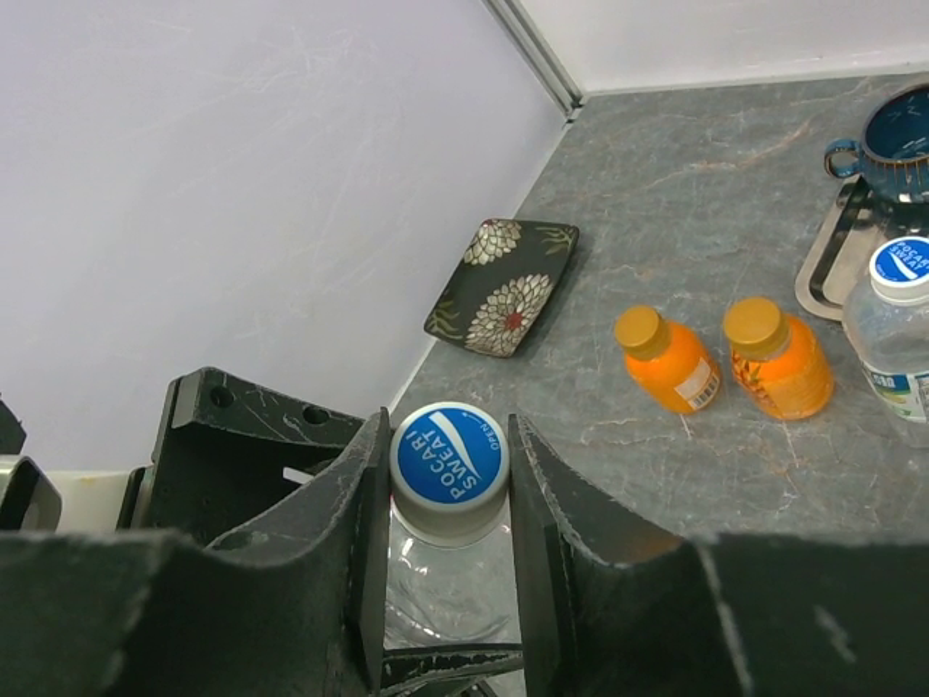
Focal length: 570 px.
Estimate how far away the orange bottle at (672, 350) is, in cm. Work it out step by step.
Physical size ≈ 6.0 cm
Edges: (641, 385), (690, 331)
Apparent size = √((690 - 641)² + (385 - 331)²) = 73 px
Depth = focal length × physical size / apparent size = 570 × 6.0 / 73 = 46.8 cm
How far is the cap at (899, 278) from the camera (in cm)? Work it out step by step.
Physical size ≈ 3.3 cm
Edges: (899, 238), (899, 304)
Apparent size = 304 - 238 = 66 px
Depth = focal length × physical size / apparent size = 570 × 3.3 / 66 = 28.5 cm
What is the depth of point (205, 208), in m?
0.653
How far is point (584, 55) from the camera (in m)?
0.812
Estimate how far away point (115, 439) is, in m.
0.665
